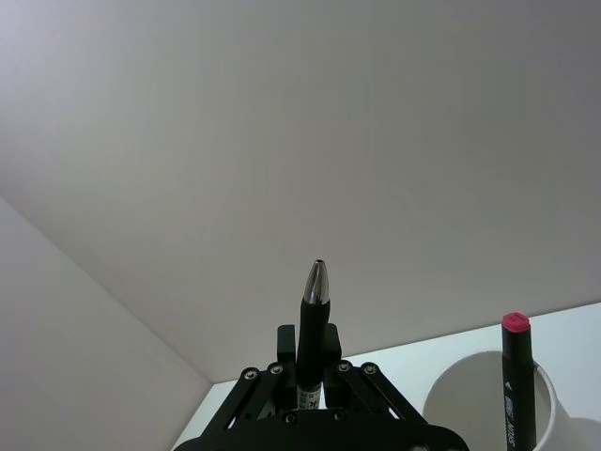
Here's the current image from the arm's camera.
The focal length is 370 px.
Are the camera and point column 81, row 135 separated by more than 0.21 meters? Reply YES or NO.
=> YES
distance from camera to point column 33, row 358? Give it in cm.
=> 64.7 centimeters
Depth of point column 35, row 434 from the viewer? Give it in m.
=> 0.616 meters
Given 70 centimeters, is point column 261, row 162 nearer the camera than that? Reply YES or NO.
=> YES
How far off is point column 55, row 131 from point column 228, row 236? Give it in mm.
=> 297 millimeters
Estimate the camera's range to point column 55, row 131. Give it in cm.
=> 53.4 centimeters
